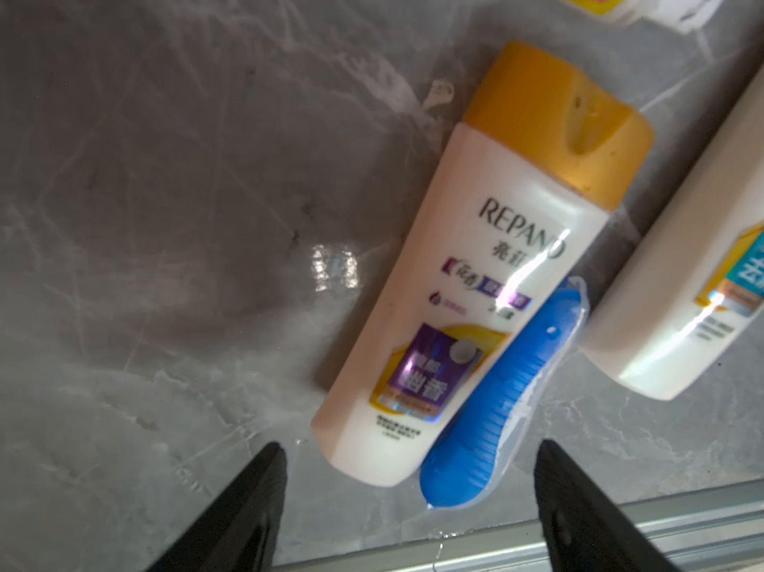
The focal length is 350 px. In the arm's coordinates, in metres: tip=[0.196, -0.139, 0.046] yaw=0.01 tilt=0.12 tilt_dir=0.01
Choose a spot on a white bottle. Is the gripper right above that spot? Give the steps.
White bottle: pixel (465, 280)
Going straight down, the gripper lands at: (409, 436)
Error right in the image ~ 0.013 m
Error up in the image ~ 0.047 m
Image right, in the arm's axes = (cos(yaw), sin(yaw)) = (cos(0.01), sin(0.01)) = (1.000, 0.010)
Image up, in the arm's axes = (-sin(yaw), cos(yaw)) = (-0.010, 1.000)
Move = error right * image right + error up * image up = 0.013 * (1.000, 0.010) + 0.047 * (-0.010, 1.000) = (0.013, 0.047) m
Target = tip + move = (0.196, -0.139) + (0.013, 0.047) = (0.209, -0.092) m
Length of the move = sqrt(0.013**2 + 0.047**2) = 0.049 m
Lined up (within 0.02 m)? 0.049 >= 0.02, so no
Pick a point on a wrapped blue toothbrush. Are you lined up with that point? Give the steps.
Wrapped blue toothbrush: pixel (492, 404)
Going straight down, the gripper lands at: (409, 436)
Error right in the image ~ 0.031 m
Error up in the image ~ -0.009 m (measured parallel to the ground, though from here the point appears above the landing spot)
Image right, in the arm's axes = (cos(yaw), sin(yaw)) = (cos(0.01), sin(0.01)) = (1.000, 0.010)
Image up, in the arm's axes = (-sin(yaw), cos(yaw)) = (-0.010, 1.000)
Move = error right * image right + error up * image up = 0.031 * (1.000, 0.010) + (-0.009) * (-0.010, 1.000) = (0.031, -0.009) m
Target = tip + move = (0.196, -0.139) + (0.031, -0.009) = (0.227, -0.148) m
Length of the move = sqrt(0.031**2 + (-0.009)**2) = 0.032 m
Lined up (within 0.02 m)? 0.032 >= 0.02, so no
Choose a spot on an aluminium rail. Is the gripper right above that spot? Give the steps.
Aluminium rail: pixel (682, 524)
Going straight down, the gripper lands at: (409, 436)
Error right in the image ~ 0.167 m
Error up in the image ~ -0.139 m
Image right, in the arm's axes = (cos(yaw), sin(yaw)) = (cos(0.01), sin(0.01)) = (1.000, 0.010)
Image up, in the arm's axes = (-sin(yaw), cos(yaw)) = (-0.010, 1.000)
Move = error right * image right + error up * image up = 0.167 * (1.000, 0.010) + (-0.139) * (-0.010, 1.000) = (0.168, -0.137) m
Target = tip + move = (0.196, -0.139) + (0.168, -0.137) = (0.364, -0.276) m
Length of the move = sqrt(0.168**2 + (-0.137)**2) = 0.217 m
Lined up (within 0.02 m)? 0.217 >= 0.02, so no
